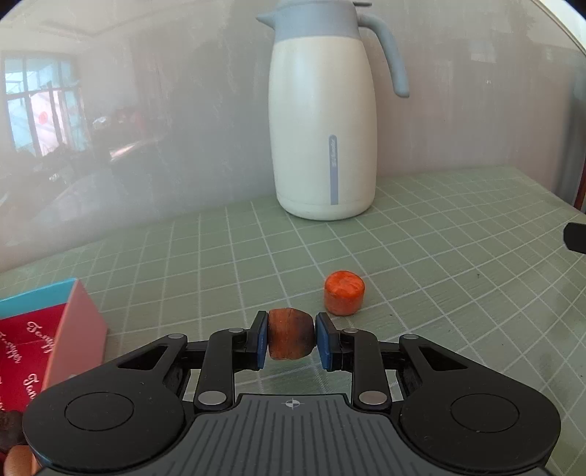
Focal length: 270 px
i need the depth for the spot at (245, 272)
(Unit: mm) The spot at (245, 272) lies at roughly 257 millimeters from the camera.
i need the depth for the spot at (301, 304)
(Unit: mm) The spot at (301, 304) lies at roughly 217 millimeters from the camera.
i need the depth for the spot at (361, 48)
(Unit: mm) The spot at (361, 48) lies at roughly 232 millimeters from the camera.
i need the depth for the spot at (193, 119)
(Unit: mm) The spot at (193, 119) lies at roughly 332 millimeters from the camera.
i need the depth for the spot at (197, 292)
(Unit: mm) The spot at (197, 292) lies at roughly 237 millimeters from the camera.
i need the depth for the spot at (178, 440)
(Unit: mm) The spot at (178, 440) lies at roughly 45 millimeters from the camera.
